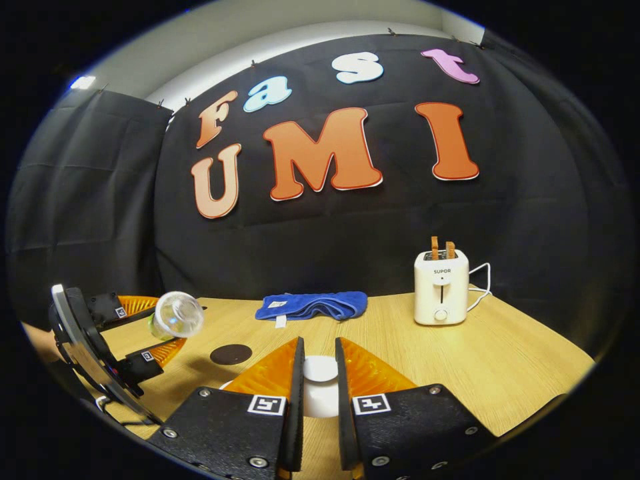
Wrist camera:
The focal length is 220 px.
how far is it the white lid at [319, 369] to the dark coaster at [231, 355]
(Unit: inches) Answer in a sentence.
The estimated distance from the dark coaster at [231, 355] to the white lid at [319, 369] is 14.3 inches.
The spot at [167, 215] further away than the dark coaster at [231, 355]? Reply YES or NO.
YES
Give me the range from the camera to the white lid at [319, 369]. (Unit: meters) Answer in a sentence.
Relative to the camera, the white lid at [319, 369] sits at a depth of 0.104 meters.
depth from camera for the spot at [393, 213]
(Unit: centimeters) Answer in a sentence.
The range from the camera to the spot at [393, 213] is 55.7 centimeters.
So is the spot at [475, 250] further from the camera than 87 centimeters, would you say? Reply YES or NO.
NO
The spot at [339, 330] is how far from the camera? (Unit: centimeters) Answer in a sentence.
Seen from the camera, the spot at [339, 330] lies at a depth of 43.8 centimeters.
